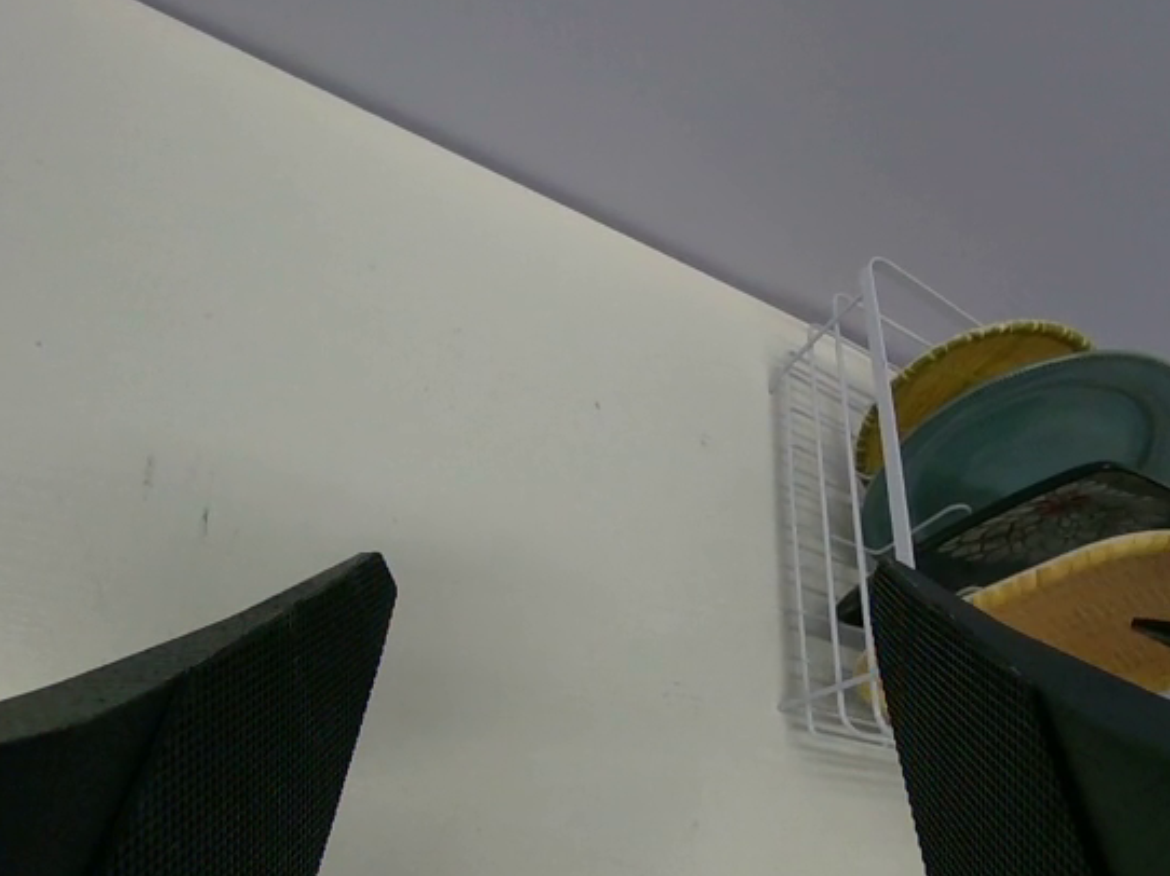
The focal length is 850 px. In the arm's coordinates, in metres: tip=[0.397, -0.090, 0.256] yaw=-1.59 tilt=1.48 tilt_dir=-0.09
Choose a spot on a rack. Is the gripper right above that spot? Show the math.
Rack: at (886, 423)
Spot straight below the gripper: (258, 794)
Offset right in the image: about 0.258 m
Offset up in the image: about 0.219 m
Image right, in the arm's axes = (cos(yaw), sin(yaw)) = (cos(-1.59), sin(-1.59)) = (-0.019, -1.000)
Image up, in the arm's axes = (-sin(yaw), cos(yaw)) = (1.000, -0.019)
Move = offset right * image right + offset up * image up = 0.258 * (-0.019, -1.000) + 0.219 * (1.000, -0.019) = (0.214, -0.262) m
Target = tip + move = (0.397, -0.090) + (0.214, -0.262) = (0.611, -0.352) m
Distance to move = sqrt(0.214^2 + (-0.262)^2) = 0.338 m
Lined up (within 0.02 m)? 0.338 >= 0.02, so no
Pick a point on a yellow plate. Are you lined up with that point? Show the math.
Yellow plate: at (970, 359)
Spot straight below the gripper: (258, 794)
Offset right in the image: about 0.328 m
Offset up in the image: about 0.289 m
Image right, in the arm's axes = (cos(yaw), sin(yaw)) = (cos(-1.59), sin(-1.59)) = (-0.019, -1.000)
Image up, in the arm's axes = (-sin(yaw), cos(yaw)) = (1.000, -0.019)
Move = offset right * image right + offset up * image up = 0.328 * (-0.019, -1.000) + 0.289 * (1.000, -0.019) = (0.283, -0.333) m
Target = tip + move = (0.397, -0.090) + (0.283, -0.333) = (0.680, -0.423) m
Distance to move = sqrt(0.283^2 + (-0.333)^2) = 0.437 m
Lined up (within 0.02 m)? 0.437 >= 0.02, so no
